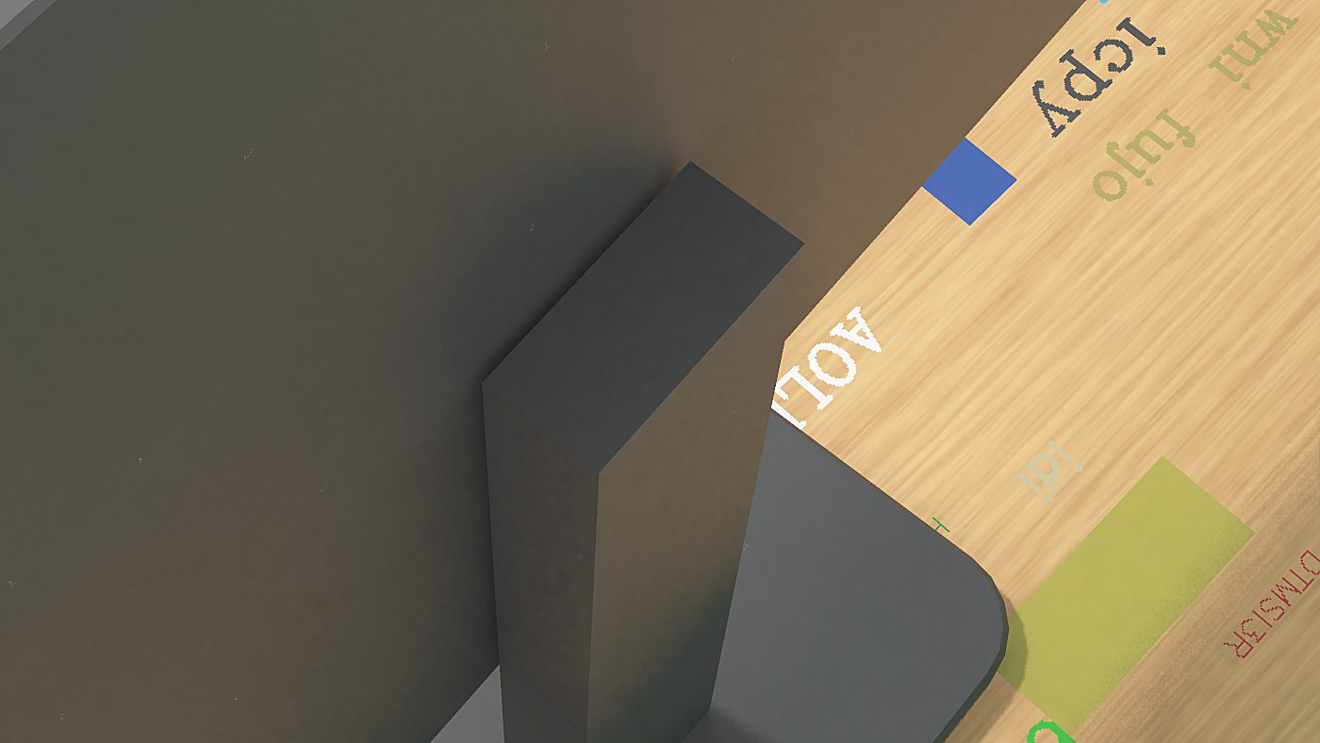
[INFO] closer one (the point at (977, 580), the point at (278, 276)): the point at (278, 276)
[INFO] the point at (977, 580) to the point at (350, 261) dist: 15.0 inches
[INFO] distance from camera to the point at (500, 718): 25.6 inches
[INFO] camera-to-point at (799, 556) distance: 26.5 inches
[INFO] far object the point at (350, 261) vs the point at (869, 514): the point at (869, 514)
